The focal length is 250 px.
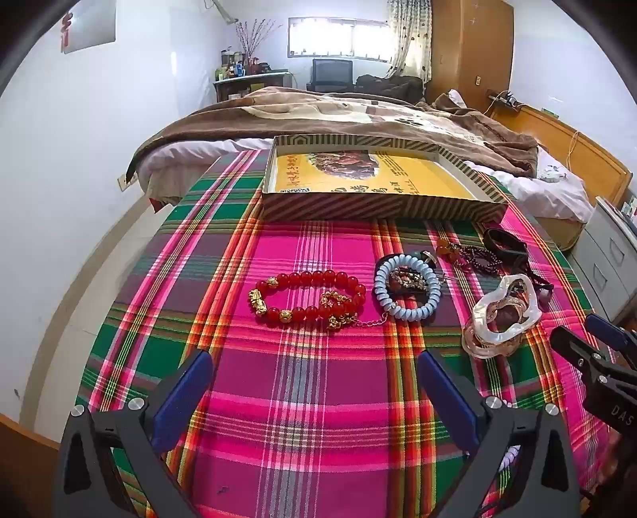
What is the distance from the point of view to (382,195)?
0.771ft

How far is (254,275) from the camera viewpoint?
203 mm

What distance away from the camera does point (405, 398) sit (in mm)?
134

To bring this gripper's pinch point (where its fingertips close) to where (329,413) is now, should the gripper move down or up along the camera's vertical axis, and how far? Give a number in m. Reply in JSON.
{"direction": "down", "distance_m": 0.045}

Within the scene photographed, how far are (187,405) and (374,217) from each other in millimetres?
245

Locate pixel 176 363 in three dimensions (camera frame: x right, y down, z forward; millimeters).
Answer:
(-98, 59, 146)

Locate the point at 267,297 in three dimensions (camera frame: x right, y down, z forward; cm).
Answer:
(-3.7, 1.5, 18.8)

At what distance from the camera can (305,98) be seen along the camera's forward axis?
1.044 meters

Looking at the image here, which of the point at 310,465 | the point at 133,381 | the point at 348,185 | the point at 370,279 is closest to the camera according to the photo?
the point at 310,465

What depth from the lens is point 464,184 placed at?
344mm

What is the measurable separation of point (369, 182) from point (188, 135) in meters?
0.593

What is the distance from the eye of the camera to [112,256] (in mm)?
975

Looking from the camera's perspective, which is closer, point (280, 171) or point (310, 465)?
point (310, 465)

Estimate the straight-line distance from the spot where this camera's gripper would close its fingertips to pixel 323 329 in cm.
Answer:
4.0

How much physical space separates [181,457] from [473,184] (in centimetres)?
48.4

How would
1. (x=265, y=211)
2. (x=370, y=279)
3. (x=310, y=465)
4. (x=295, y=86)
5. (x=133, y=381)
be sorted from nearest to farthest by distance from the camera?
(x=310, y=465), (x=133, y=381), (x=370, y=279), (x=265, y=211), (x=295, y=86)

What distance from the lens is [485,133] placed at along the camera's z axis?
3.377 feet

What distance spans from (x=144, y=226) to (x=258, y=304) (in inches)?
54.58

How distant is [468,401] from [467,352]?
0.342 ft

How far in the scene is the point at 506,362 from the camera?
0.143 metres

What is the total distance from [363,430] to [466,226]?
26.6cm

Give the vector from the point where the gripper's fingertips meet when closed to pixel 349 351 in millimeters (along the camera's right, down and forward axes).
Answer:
(23, 14, 28)

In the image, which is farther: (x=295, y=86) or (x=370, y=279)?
(x=295, y=86)

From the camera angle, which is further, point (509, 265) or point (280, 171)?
point (280, 171)

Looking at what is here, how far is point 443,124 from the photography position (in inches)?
41.56

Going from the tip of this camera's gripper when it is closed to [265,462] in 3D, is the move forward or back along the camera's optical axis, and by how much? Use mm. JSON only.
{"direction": "back", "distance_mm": 24}

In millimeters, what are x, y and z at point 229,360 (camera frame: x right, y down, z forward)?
(-58, 55, 150)
